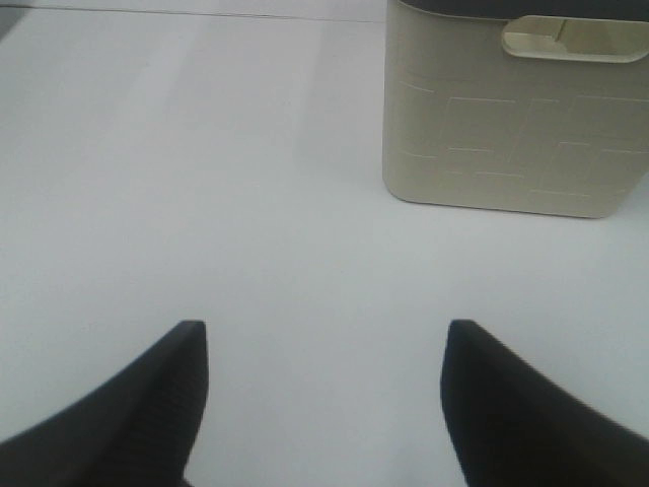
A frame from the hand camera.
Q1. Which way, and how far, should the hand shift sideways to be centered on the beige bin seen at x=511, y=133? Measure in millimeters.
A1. 150 mm right.

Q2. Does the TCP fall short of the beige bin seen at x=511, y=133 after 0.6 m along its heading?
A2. No.

